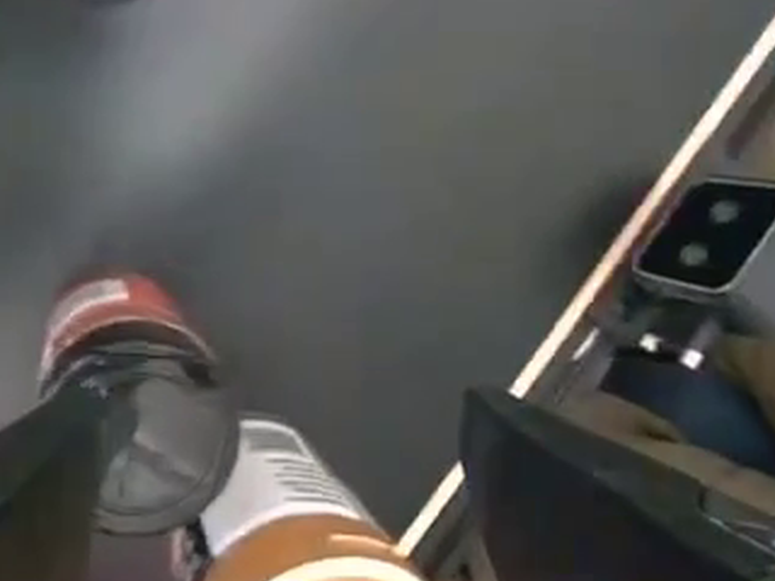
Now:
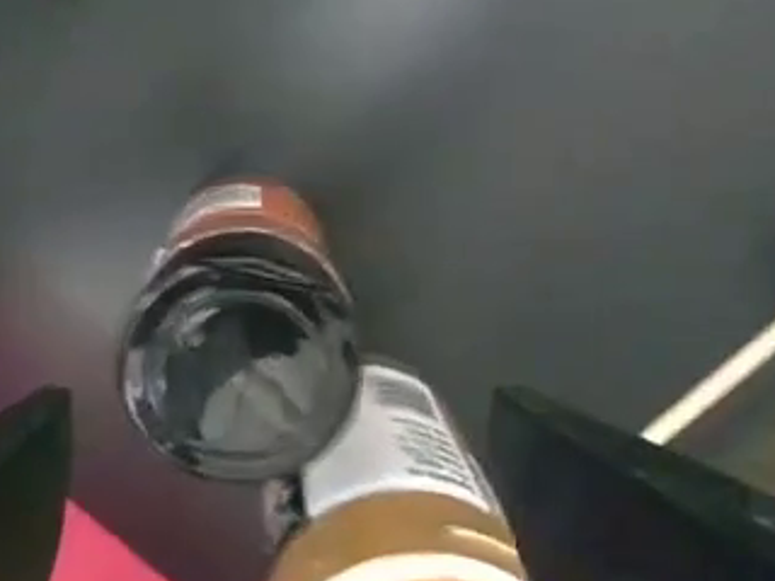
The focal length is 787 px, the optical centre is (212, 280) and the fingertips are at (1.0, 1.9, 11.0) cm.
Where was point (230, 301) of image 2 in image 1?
[117, 380]
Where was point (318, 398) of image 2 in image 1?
[204, 450]
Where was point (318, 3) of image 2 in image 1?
[136, 112]
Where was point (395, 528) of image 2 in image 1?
[289, 546]
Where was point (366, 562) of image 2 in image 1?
[271, 580]
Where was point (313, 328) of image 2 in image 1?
[191, 390]
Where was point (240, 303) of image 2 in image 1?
[126, 381]
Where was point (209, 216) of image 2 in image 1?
[84, 313]
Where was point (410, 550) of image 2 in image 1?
[304, 561]
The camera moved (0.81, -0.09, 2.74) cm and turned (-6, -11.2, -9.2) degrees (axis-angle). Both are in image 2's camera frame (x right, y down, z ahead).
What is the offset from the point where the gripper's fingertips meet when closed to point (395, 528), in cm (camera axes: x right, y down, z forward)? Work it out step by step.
Match in image 1: (289, 546)
Lens distortion: small
Without the rotation = (289, 546) rotated by (6, 11.2, 9.2) degrees = (406, 485)
Shift in y = 485 − 528 = -43 px
Pixels from centre = 485 − 280 = 205 px
Depth = (focal length × move down − pixels from centre × move ahead) / shift = (787 × (-0.09) − 205 × 2.74) / (-43) = (-70.83 − 561.7) / (-43) = -632.53 / (-43) = 14.7 cm
Right of the camera = (x − centre x) × depth / focal length = (395 − 212) × 14.7 / 787 = 3.4 cm
Down from the camera = (y − centre y) × depth / focal length = (528 − 280) × 14.7 / 787 = 4.6 cm
From the fingertips = (right, down, depth) − fingertips = (3.4, 4.6, 14.7) − (1.0, 1.9, 11.0) = (2.4, 2.7, 3.7) cm
If I closed now, would that point be between the fingertips? no
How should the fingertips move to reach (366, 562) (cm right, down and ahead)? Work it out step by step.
Match in image 1: (271, 580)
Lens distortion: small
Without the rotation = (271, 580) rotated by (6, 11.2, 9.2) degrees = (382, 514)
Shift in y = 514 − 562 = -48 px
Pixels from centre = 514 − 280 = 234 px
Depth = (focal length × move down − pixels from centre × move ahead) / shift = (787 × (-0.09) − 234 × 2.74) / (-48) = (-70.83 − 641.16) / (-48) = -711.99 / (-48) = 14.8 cm
Right of the camera = (x − centre x) × depth / focal length = (366 − 212) × 14.8 / 787 = 2.9 cm
Down from the camera = (y − centre y) × depth / focal length = (562 − 280) × 14.8 / 787 = 5.3 cm
From the fingertips = (right, down, depth) − fingertips = (2.9, 5.3, 14.8) − (1.0, 1.9, 11.0) = (1.9, 3.4, 3.8) cm
If I closed now, would that point be between the fingertips? no
